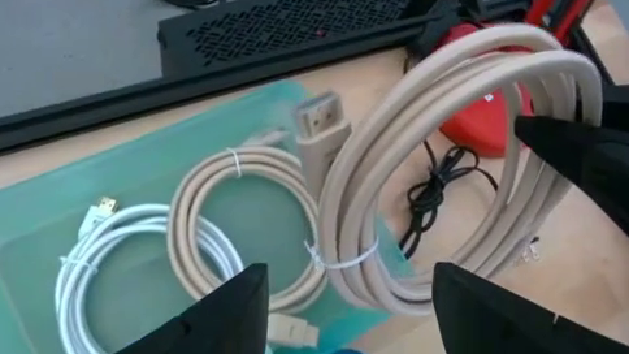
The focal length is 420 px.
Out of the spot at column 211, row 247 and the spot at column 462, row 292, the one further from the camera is the spot at column 211, row 247.
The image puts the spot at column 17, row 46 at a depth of 1.122 metres.
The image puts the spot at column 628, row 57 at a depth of 0.555 metres.
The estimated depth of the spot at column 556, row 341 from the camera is 0.064 metres.
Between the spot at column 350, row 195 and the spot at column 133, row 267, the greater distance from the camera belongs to the spot at column 133, row 267.
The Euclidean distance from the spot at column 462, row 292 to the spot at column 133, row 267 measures 0.276 metres.
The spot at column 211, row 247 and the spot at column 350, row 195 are 0.196 metres apart.
